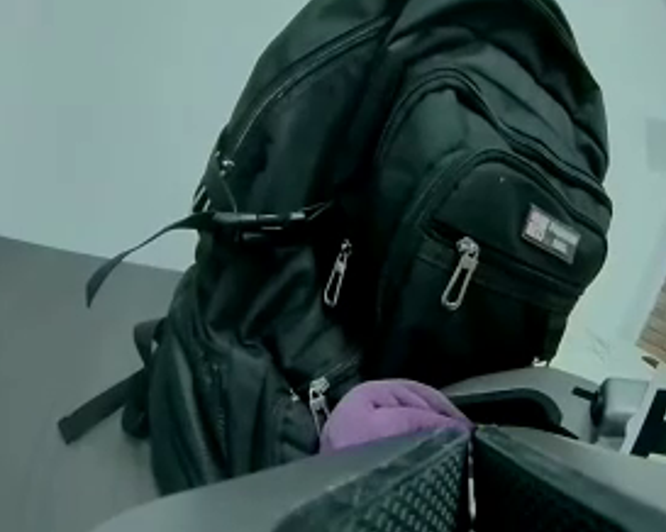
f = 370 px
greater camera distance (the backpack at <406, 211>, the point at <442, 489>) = The backpack at <406, 211>
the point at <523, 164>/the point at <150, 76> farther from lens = The point at <150, 76>
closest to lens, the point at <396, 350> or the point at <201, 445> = The point at <396, 350>
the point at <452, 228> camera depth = 198 mm
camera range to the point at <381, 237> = 214 mm
